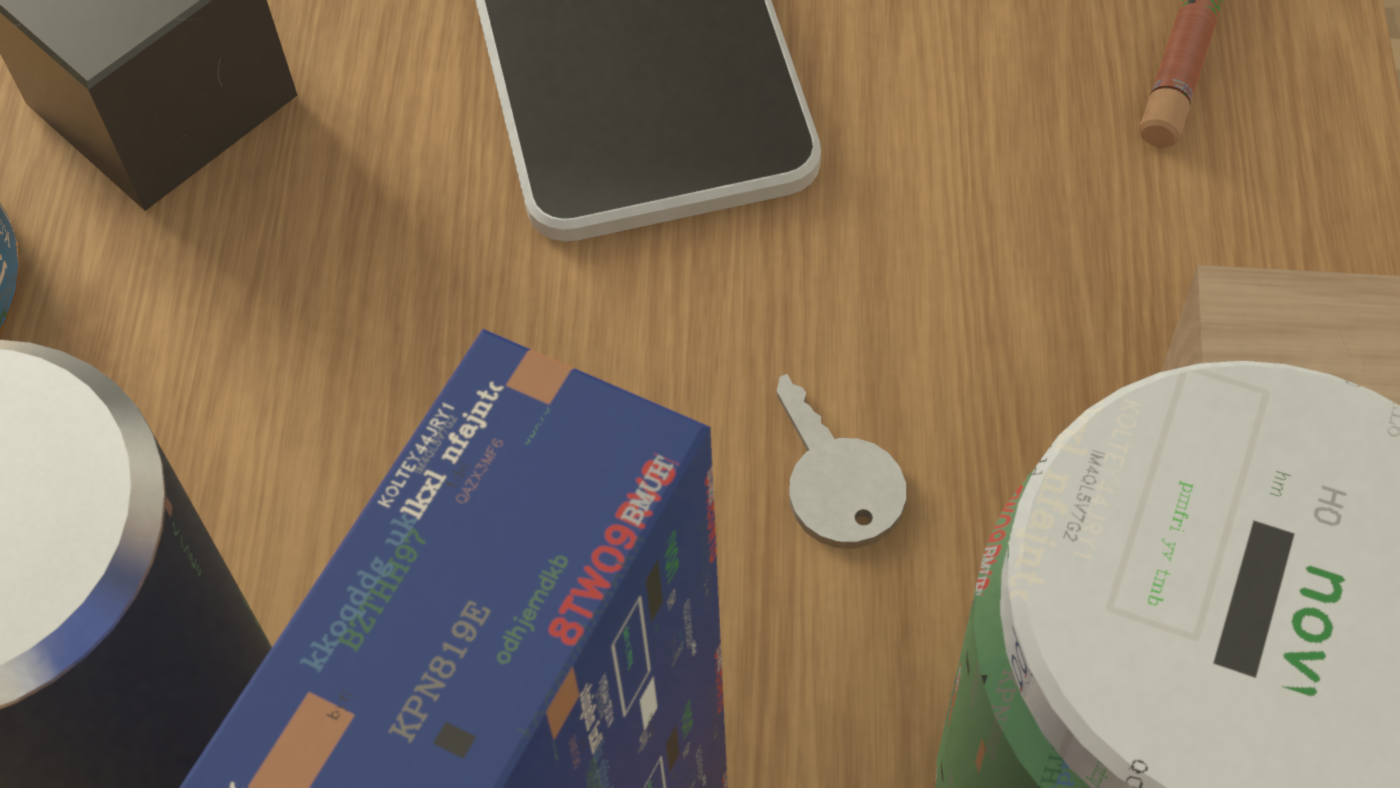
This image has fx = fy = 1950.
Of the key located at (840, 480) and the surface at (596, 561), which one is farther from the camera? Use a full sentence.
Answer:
In terms of distance to the camera, between the surface at (596, 561) and the key located at (840, 480) the larger belongs to the key located at (840, 480).
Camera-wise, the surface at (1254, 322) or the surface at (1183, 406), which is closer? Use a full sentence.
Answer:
Comparing the surface at (1254, 322) and the surface at (1183, 406), the smaller distance from the camera belongs to the surface at (1183, 406).
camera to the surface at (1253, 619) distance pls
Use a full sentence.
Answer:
Along the camera's viewing axis, the surface at (1253, 619) is 11.6 in out.
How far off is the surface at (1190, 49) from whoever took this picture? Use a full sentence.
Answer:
The distance between the camera and the surface at (1190, 49) comes out to 18.8 in.
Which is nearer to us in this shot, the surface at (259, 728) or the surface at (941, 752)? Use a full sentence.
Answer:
In this photo, of the surface at (259, 728) and the surface at (941, 752), the one closer to the camera is the surface at (259, 728).
